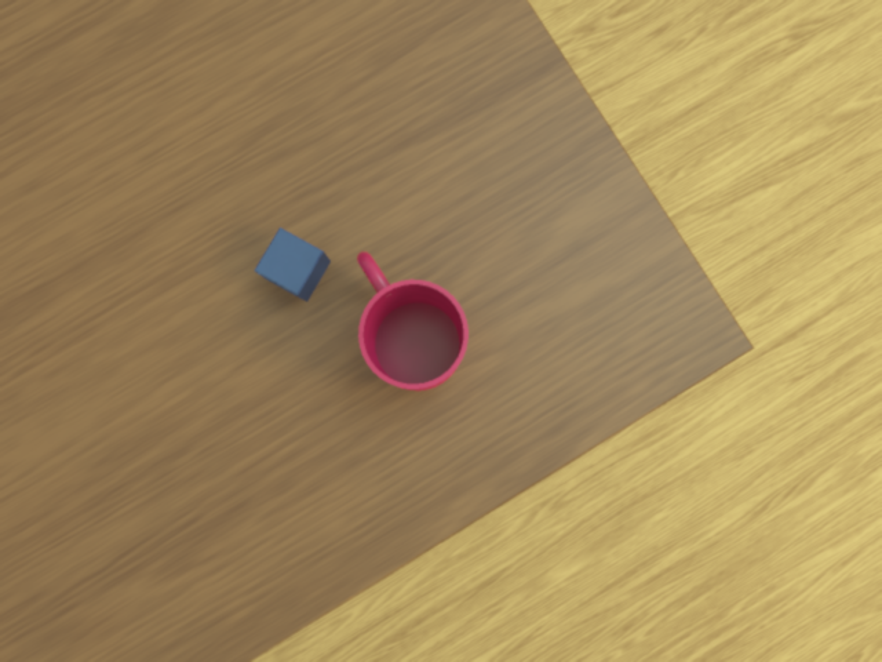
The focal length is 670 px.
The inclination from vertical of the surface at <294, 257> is 90 deg.
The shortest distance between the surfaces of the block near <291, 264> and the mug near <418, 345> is 0.03 meters.
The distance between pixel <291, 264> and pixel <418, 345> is 0.11 meters.
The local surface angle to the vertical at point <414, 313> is 90 deg.
